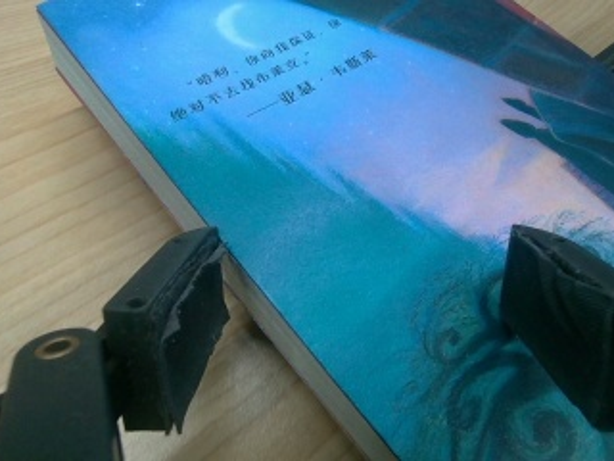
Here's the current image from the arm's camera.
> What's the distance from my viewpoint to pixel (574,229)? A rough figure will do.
11 centimeters
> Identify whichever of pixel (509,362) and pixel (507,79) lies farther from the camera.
pixel (507,79)
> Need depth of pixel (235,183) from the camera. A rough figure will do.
10 centimeters
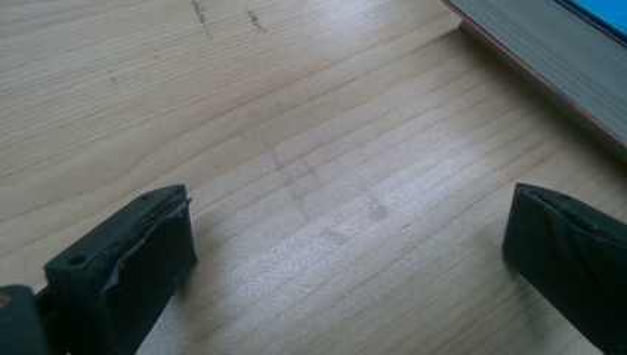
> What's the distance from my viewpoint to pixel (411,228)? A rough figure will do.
10 centimeters
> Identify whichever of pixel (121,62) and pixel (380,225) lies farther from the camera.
pixel (121,62)
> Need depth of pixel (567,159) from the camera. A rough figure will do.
11 centimeters
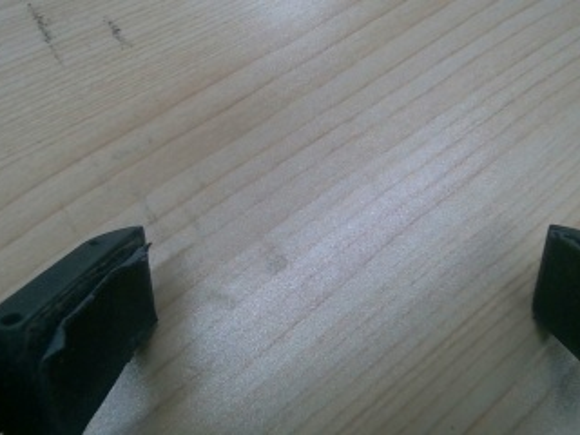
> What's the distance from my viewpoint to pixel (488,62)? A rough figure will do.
13 centimeters
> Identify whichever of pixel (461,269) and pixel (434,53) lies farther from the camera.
pixel (434,53)
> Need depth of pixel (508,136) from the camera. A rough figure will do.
12 centimeters
